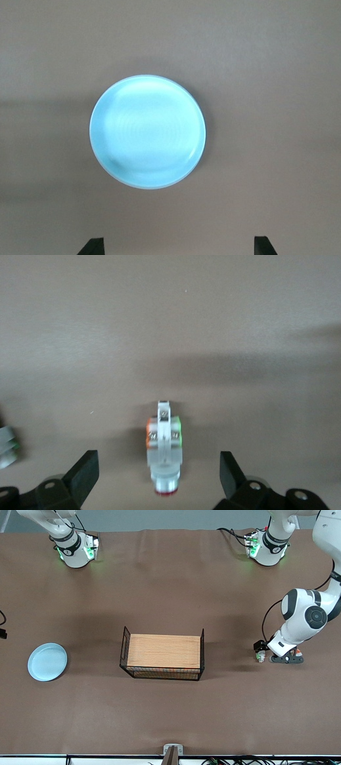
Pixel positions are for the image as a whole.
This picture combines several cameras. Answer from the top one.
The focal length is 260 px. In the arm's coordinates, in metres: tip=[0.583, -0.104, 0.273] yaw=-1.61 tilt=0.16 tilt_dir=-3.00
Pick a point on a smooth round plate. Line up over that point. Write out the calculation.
Smooth round plate: at (147, 132)
Spot straight below the gripper: (183, 140)
Error right in the picture: about -0.060 m
Error up in the picture: about 0.017 m
Picture right, in the arm's axes = (cos(yaw), sin(yaw)) = (cos(-1.61), sin(-1.61)) = (-0.039, -0.999)
Picture up, in the arm's axes = (-sin(yaw), cos(yaw)) = (0.999, -0.039)
Move = error right * picture right + error up * picture up = -0.060 * (-0.039, -0.999) + 0.017 * (0.999, -0.039) = (0.019, 0.059) m
Target = tip + move = (0.583, -0.104) + (0.019, 0.059) = (0.602, -0.045) m
Distance to move = sqrt(0.019^2 + 0.059^2) = 0.062 m
Lined up already (within 0.02 m)? 0.062 >= 0.02, so no
